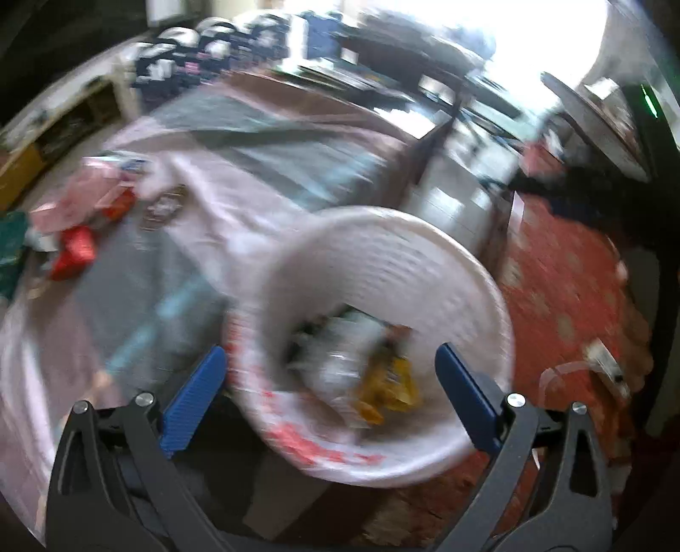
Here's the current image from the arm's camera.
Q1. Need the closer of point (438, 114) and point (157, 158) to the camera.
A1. point (157, 158)

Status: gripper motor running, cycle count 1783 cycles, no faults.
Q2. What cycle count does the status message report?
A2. The status message reports 1783 cycles.

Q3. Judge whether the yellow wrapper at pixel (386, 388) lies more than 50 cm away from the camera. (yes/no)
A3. no

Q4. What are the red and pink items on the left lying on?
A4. A patterned cloth sheet

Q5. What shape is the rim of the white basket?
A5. The rim of the basket is round.

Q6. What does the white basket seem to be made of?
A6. Plastic

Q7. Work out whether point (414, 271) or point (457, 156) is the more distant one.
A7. point (457, 156)

